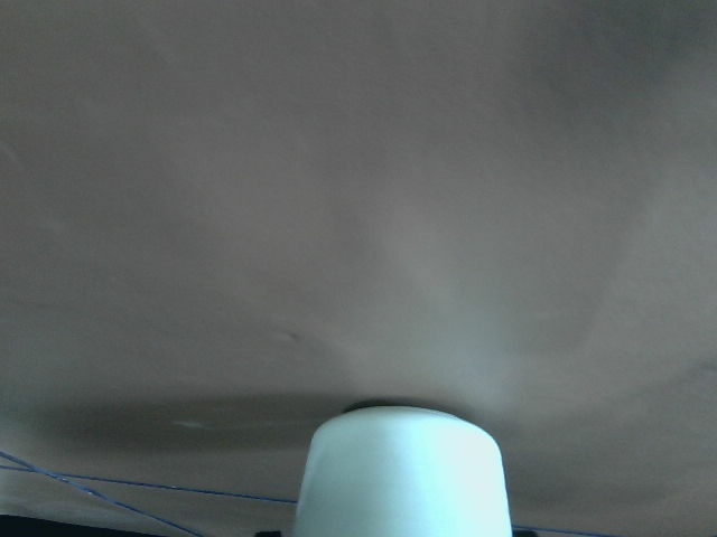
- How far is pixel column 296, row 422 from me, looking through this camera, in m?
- Approximately 0.177 m.
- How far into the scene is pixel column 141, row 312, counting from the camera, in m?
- 0.118 m or so.
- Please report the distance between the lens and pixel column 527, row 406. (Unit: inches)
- Its depth is about 5.6 in.
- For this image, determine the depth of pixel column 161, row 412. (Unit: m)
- It's 0.185 m away.
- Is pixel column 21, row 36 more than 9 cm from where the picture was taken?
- No.
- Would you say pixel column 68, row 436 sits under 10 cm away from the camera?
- No.
